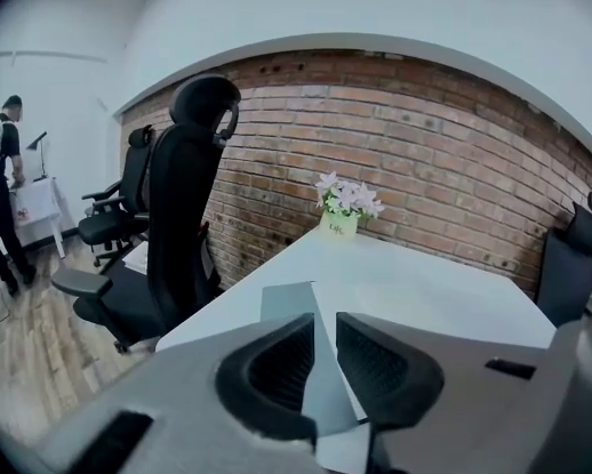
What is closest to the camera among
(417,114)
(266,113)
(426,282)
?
(426,282)

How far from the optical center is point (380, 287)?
1.083 feet

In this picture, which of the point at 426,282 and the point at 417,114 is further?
the point at 417,114

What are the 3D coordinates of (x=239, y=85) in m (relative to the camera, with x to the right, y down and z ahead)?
(-0.310, -0.747, 0.685)

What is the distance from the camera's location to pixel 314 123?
60.0cm

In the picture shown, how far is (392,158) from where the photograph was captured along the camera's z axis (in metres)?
0.517

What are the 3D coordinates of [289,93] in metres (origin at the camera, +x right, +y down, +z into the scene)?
(-0.047, -0.603, 0.601)

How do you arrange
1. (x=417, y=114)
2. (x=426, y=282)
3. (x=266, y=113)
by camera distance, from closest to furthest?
(x=426, y=282)
(x=417, y=114)
(x=266, y=113)

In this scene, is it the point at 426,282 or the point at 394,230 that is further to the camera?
the point at 394,230

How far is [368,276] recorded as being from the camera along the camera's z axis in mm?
361

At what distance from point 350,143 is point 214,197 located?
768mm

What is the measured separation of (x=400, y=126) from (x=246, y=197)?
0.736m

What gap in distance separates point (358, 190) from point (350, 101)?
0.381 meters

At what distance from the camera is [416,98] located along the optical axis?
410 mm

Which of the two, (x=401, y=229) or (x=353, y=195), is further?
(x=401, y=229)

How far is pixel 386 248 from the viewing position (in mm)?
517

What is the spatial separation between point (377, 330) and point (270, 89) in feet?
2.985

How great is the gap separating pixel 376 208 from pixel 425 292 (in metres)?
0.331

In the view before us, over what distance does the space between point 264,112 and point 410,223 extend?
779 millimetres

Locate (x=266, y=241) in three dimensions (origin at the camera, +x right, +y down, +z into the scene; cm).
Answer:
(-14.5, 2.3, 86.3)

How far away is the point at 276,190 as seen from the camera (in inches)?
29.87

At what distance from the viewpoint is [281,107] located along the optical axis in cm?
63.6

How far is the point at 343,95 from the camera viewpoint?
518mm
